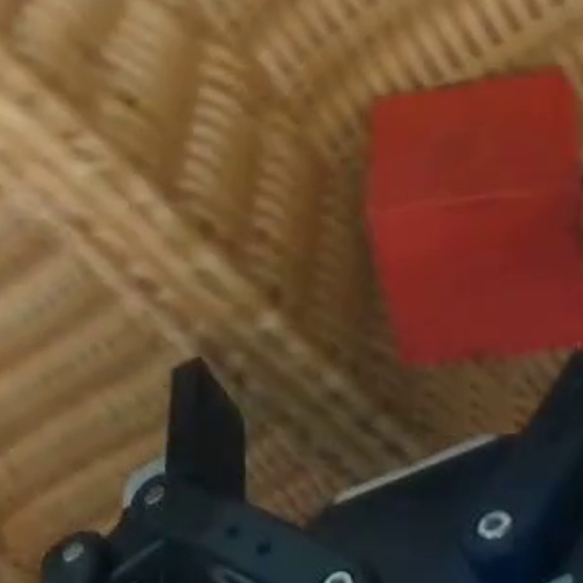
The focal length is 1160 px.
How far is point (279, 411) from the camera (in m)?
0.318
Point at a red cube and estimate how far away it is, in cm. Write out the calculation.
Pixel: (480, 213)
Edges: (464, 83), (490, 354)
Apparent size = sqrt((490 - 464)^2 + (354 - 83)^2) = 272 px
Real size: about 6.8 cm
Distance from the camera = focal length * real size / apparent size = 1160 * 6.8 / 272 = 29.0 cm
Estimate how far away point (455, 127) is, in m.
0.285
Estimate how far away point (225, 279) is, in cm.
28.3
